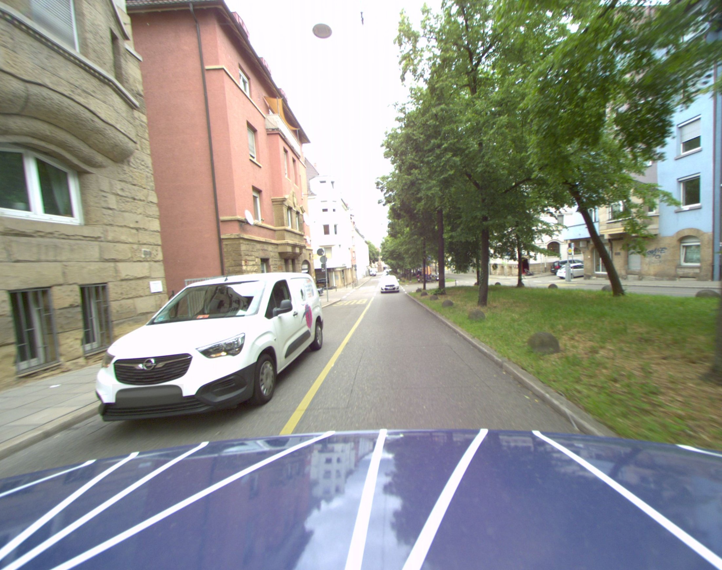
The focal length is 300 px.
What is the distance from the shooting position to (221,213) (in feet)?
45.2

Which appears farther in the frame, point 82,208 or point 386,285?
point 386,285

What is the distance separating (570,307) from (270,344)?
881 cm

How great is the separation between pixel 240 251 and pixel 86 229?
669 centimetres

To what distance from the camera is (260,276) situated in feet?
51.3

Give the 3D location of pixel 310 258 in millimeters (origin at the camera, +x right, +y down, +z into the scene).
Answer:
(-4201, -2258, 25855)

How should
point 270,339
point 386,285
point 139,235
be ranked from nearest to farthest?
point 270,339, point 139,235, point 386,285

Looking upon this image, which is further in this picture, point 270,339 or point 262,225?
point 262,225

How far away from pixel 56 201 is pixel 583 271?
123ft

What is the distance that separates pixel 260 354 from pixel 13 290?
504cm

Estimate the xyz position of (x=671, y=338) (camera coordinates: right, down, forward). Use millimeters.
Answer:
(5308, 912, 4678)

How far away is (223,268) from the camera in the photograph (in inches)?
550

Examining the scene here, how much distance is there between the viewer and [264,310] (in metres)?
4.51

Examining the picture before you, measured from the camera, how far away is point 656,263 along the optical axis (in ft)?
61.2

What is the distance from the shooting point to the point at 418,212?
18.6m

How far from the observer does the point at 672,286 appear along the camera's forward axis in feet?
50.7

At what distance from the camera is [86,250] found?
6945 millimetres

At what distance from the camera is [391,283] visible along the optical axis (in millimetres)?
29272

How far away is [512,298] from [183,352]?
1210cm

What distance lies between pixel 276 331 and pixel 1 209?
5747 millimetres

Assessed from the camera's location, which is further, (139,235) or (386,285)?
(386,285)

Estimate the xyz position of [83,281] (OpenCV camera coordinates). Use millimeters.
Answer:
(-5878, -79, 6868)

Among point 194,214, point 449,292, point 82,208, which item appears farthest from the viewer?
point 449,292
